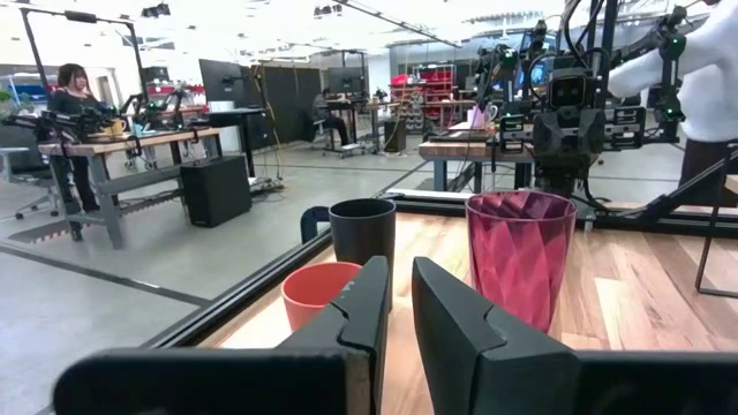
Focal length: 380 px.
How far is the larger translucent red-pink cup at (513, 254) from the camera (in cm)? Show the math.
Real size: about 7.5 cm
Edge pixels: (469, 245), (563, 266)
Size in pixels = sqrt((563 - 469)^2 + (266 - 245)^2) = 96 px
Distance from the camera = focal length * real size / size in pixels = 380 * 7.5 / 96 = 29.7 cm
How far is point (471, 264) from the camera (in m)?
0.328
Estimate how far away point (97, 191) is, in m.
2.831
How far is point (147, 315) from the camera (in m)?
2.044
